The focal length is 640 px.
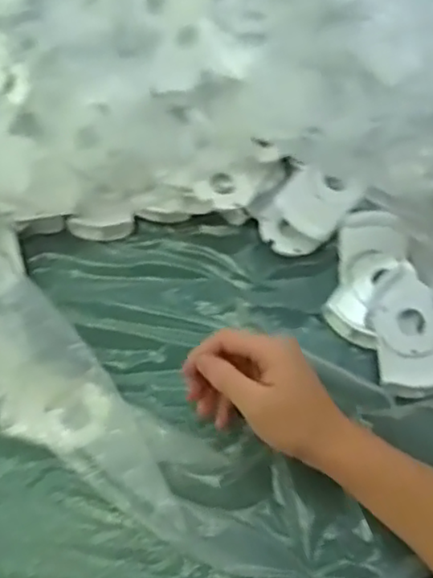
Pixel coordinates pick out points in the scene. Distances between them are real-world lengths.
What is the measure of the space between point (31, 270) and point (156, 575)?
0.304 m

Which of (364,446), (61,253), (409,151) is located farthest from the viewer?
(61,253)

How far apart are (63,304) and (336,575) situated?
1.090ft

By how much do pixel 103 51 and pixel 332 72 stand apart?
238 millimetres

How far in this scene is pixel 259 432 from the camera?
0.449 meters

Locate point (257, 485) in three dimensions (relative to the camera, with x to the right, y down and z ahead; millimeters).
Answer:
(31, 149, 487)

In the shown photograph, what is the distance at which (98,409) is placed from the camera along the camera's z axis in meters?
0.529

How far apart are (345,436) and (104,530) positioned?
0.642 feet

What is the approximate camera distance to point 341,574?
1.430 feet

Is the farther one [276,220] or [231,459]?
[276,220]

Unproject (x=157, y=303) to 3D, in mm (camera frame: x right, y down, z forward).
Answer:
(-52, 13, 579)

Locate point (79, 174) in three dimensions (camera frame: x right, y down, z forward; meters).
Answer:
(-0.126, -0.106, 0.598)

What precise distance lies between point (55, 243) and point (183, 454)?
9.90 inches

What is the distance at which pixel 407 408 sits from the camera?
19.03 inches

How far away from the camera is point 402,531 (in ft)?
1.421

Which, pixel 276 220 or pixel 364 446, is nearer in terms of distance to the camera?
pixel 364 446

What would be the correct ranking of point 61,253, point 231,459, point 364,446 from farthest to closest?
1. point 61,253
2. point 231,459
3. point 364,446

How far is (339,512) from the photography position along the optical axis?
0.465 metres

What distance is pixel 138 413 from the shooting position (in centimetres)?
51.2

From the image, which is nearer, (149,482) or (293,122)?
(149,482)

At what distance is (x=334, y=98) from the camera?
581 mm

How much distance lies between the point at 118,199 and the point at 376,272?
0.250 m

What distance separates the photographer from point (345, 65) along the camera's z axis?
572 mm
